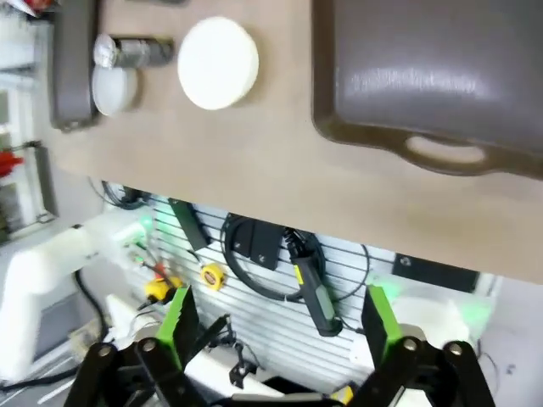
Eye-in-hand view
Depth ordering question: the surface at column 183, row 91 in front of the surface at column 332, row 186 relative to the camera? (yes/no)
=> no
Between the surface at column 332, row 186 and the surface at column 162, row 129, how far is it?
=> That's roughly 30.1cm.
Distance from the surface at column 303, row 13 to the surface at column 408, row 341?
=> Estimated: 34.5cm.
